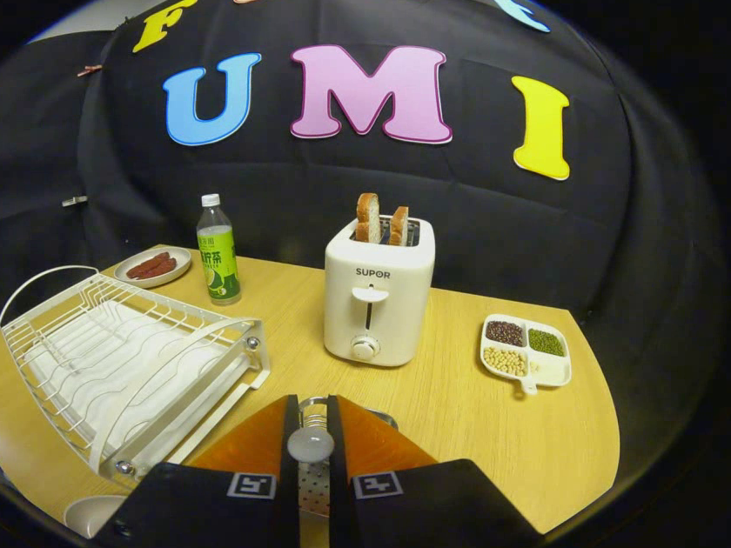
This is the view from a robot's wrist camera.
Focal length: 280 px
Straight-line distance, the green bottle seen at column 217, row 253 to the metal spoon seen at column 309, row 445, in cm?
Straight-line distance, the green bottle seen at column 217, row 253 to the metal spoon seen at column 309, row 445: 39.8 cm.

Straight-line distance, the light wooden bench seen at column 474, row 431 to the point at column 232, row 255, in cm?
Straight-line distance, the light wooden bench seen at column 474, row 431 to the point at column 232, row 255: 45.0 cm.

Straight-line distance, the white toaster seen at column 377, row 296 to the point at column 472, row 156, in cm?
Straight-line distance, the white toaster seen at column 377, row 296 to the point at column 472, row 156: 45.8 cm.

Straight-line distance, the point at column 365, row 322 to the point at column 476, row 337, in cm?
Straight-line distance, the point at column 365, row 322 to the point at column 476, row 337: 20.5 cm.

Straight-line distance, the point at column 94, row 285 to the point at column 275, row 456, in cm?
Straight-line distance, the point at column 94, row 285 to the point at column 275, row 456: 55.7 cm.

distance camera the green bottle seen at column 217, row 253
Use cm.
From the viewpoint of this photo, the green bottle seen at column 217, row 253 is 40.2 cm away.

